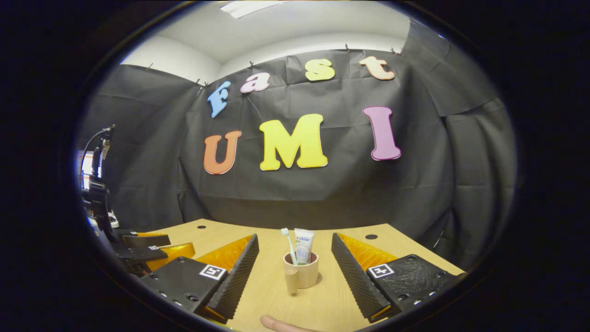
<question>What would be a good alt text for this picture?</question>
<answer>A gripper reaches toward a cup holding a toothbrush and a tube on a wooden table, with colourful letters on a dark backdrop.</answer>
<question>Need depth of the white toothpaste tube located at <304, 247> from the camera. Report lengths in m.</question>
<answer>approx. 0.265 m</answer>
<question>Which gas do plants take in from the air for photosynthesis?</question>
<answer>Carbon dioxide</answer>
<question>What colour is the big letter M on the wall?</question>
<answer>Yellow</answer>
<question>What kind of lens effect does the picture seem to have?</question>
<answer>A round fisheye view with dark edges</answer>
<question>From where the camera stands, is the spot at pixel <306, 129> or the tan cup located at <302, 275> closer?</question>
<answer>the tan cup located at <302, 275></answer>
